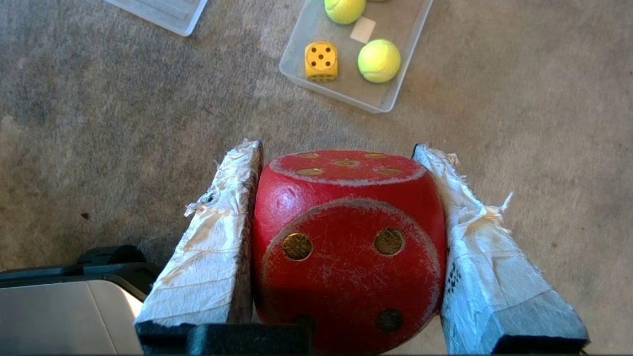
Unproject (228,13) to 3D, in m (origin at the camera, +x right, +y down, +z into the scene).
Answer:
(-0.157, -0.290, 0.618)

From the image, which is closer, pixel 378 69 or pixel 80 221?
pixel 378 69

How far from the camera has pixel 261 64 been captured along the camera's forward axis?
61.4 cm

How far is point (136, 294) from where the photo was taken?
1.178ft

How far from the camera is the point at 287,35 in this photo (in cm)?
61.6

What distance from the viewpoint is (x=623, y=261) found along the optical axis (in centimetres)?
60.1

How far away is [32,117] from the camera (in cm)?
62.2

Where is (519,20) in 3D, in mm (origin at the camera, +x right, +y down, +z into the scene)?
(344, -268, 606)

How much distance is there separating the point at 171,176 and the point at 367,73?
0.375 metres

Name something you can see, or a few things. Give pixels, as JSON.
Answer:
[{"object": "clear box", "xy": [414, 36]}, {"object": "red die", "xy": [348, 247]}]

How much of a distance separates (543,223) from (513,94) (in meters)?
0.222

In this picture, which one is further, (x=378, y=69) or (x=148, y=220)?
(x=148, y=220)

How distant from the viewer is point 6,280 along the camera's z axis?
1.208 ft

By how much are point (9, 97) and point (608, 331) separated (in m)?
1.119

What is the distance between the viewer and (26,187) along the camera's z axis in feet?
2.034

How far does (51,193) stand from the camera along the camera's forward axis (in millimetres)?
619

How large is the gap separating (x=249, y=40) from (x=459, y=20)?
1.191ft
